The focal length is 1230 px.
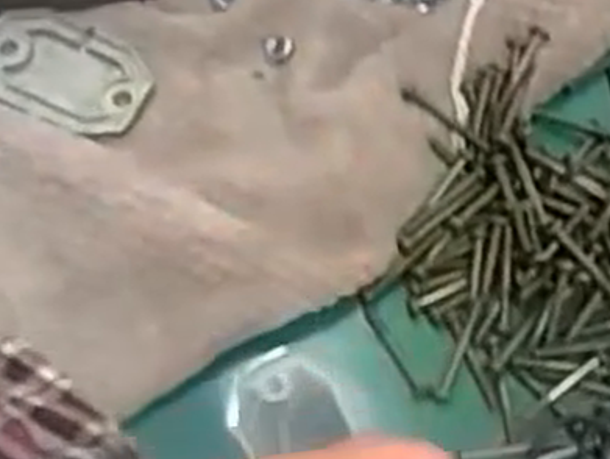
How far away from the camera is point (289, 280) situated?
0.389 m

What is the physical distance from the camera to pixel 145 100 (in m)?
0.424

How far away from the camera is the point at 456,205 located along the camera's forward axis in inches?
15.99

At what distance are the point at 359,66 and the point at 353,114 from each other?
24 millimetres

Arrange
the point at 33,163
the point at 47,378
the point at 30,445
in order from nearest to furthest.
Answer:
the point at 30,445 < the point at 47,378 < the point at 33,163

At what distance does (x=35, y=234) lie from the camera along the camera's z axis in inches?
15.96

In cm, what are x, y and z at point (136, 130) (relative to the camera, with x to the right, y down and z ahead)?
(-5.6, -3.4, 42.1)

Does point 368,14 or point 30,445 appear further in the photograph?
point 368,14

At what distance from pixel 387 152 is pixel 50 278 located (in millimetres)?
115

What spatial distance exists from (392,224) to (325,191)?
0.080 ft

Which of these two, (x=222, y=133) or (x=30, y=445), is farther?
(x=222, y=133)

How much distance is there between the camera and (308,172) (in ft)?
1.323

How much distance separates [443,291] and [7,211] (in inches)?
5.66

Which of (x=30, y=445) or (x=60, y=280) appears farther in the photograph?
(x=60, y=280)

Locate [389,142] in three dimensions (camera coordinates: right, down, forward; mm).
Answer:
(28, -29, 405)

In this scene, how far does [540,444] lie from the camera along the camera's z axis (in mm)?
387

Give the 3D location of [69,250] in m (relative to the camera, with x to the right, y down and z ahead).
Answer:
(-0.074, 0.007, 0.402)

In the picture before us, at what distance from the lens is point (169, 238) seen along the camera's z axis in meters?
0.395

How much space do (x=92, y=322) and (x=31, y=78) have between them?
0.301 feet

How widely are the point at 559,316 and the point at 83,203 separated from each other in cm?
15.9

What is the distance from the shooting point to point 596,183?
16.13 inches

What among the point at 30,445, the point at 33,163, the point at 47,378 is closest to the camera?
the point at 30,445

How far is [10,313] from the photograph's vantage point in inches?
15.62
